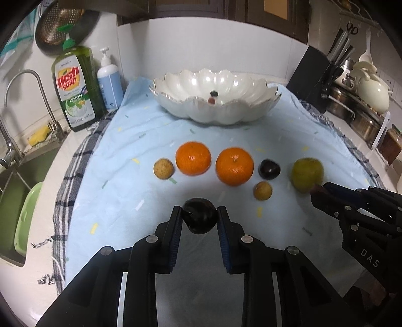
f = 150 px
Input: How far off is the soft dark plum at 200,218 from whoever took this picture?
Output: 10.8 cm
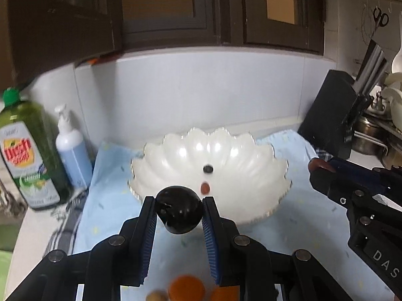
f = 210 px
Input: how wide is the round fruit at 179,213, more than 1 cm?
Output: Yes
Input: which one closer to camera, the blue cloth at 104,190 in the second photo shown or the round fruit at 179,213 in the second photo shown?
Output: The round fruit
